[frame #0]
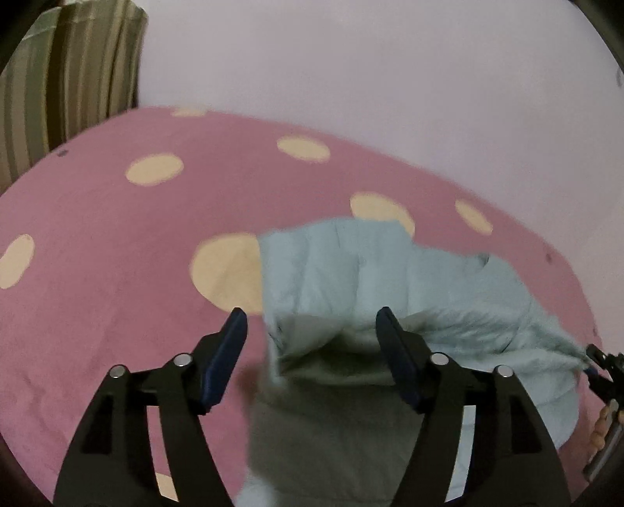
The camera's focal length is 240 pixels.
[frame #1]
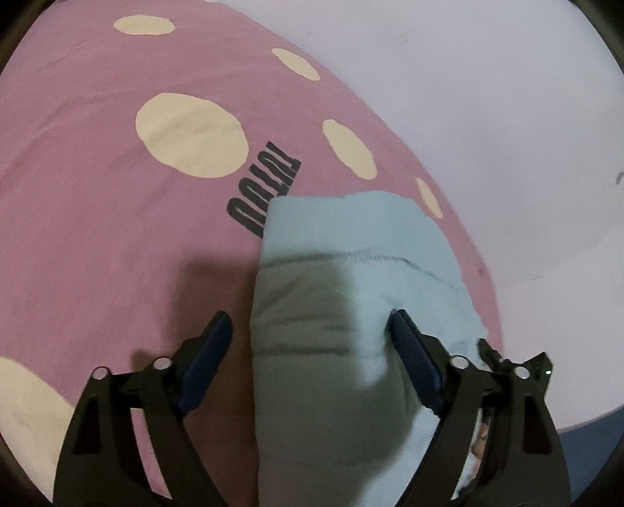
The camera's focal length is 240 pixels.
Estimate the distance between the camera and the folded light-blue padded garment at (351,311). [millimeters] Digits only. 116
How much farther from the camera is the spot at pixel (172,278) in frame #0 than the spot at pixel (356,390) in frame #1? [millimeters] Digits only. 114
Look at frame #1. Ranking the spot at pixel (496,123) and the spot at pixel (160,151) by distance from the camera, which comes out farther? spot at pixel (496,123)
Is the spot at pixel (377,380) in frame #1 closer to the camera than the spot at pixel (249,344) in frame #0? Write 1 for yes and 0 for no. 1
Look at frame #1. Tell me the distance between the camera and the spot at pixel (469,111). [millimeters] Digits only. 470
